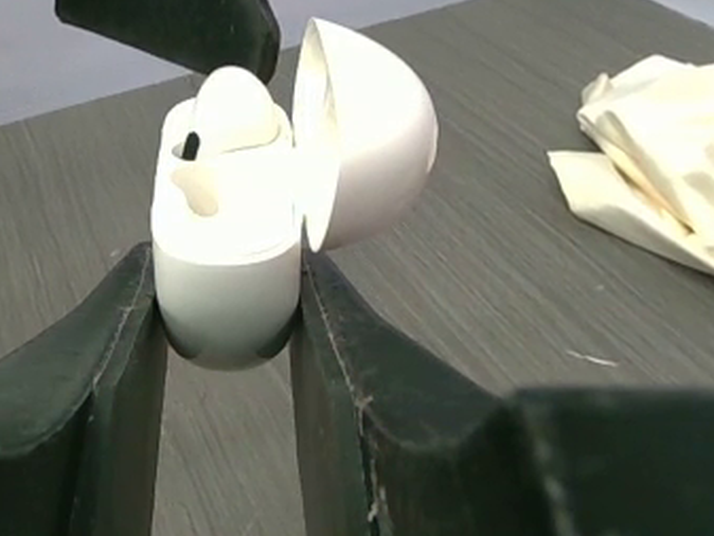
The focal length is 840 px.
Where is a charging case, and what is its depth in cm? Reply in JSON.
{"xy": [325, 174], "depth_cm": 10.8}
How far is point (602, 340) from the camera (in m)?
0.43
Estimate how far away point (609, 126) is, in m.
0.53
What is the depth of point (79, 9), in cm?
19.9
